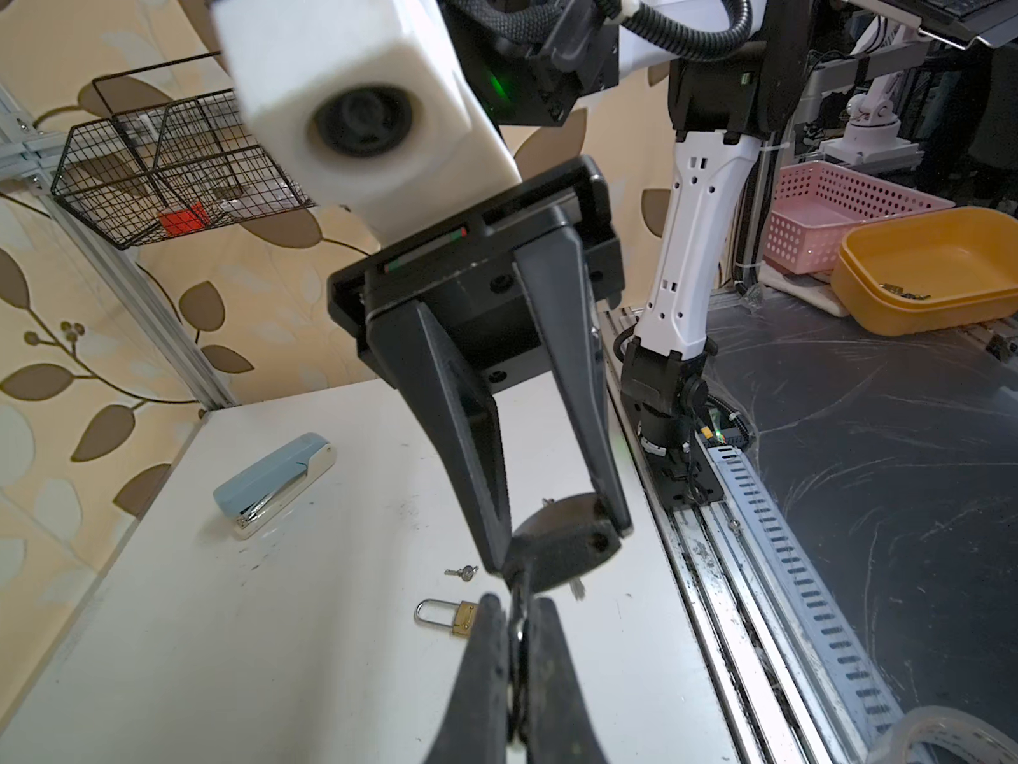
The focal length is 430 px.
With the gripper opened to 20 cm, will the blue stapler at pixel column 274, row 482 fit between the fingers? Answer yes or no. Yes.
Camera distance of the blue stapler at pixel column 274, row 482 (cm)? 56.5 cm.
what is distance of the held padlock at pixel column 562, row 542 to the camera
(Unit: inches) 4.3 in.
